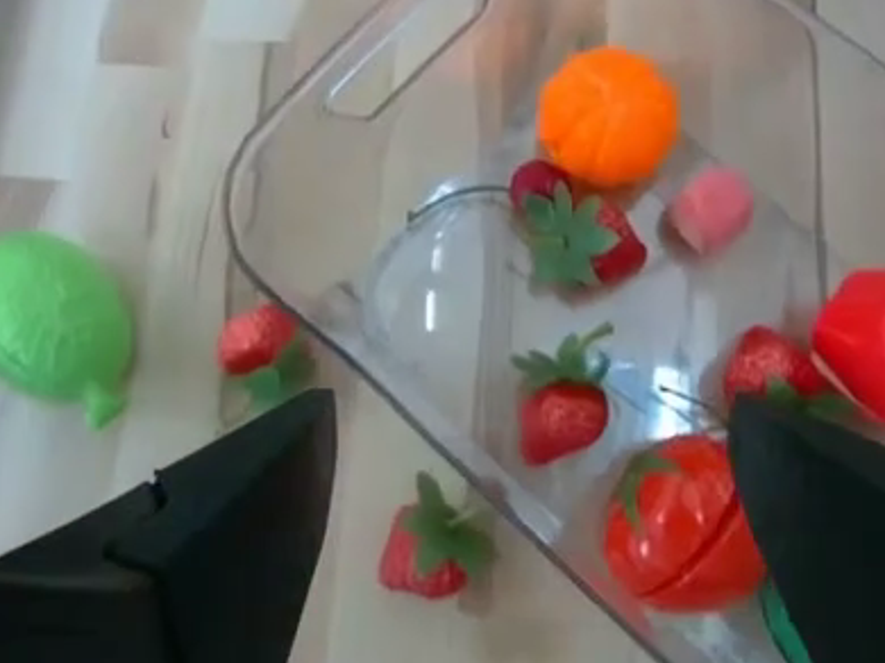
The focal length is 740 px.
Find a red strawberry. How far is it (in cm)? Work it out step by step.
Position in the image: (441, 548)
Endpoints: (411, 594), (458, 510)
Size in the image = √((458 - 411)² + (594 - 510)²) = 96 px
Real size ≈ 3.1 cm
Depth = focal length × real size / size in the image = 740 × 3.1 / 96 = 23.9 cm
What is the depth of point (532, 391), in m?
0.272
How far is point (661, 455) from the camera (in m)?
0.223
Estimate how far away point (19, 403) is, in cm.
28.2
